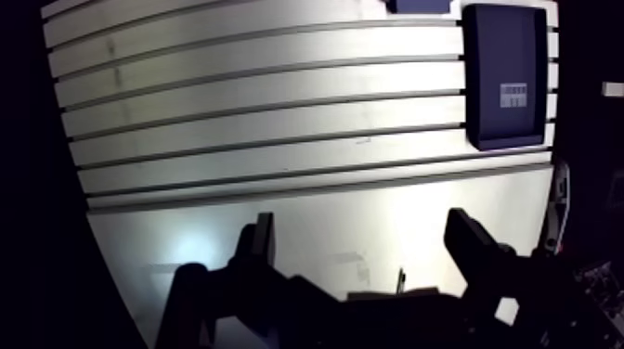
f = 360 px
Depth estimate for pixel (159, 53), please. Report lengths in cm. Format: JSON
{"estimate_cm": 44.6}
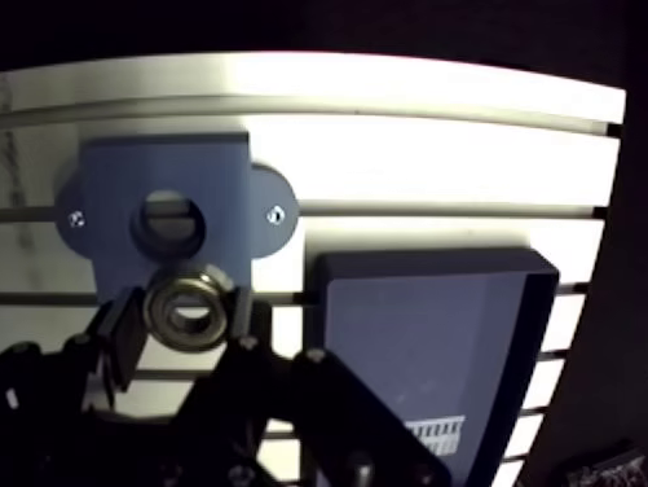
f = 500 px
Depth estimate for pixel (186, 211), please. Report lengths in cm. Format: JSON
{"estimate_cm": 23.5}
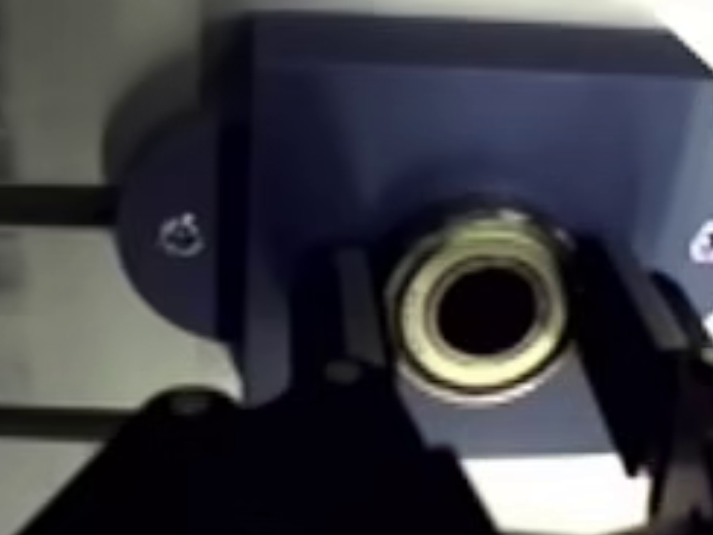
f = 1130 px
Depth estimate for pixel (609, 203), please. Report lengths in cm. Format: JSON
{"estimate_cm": 18.0}
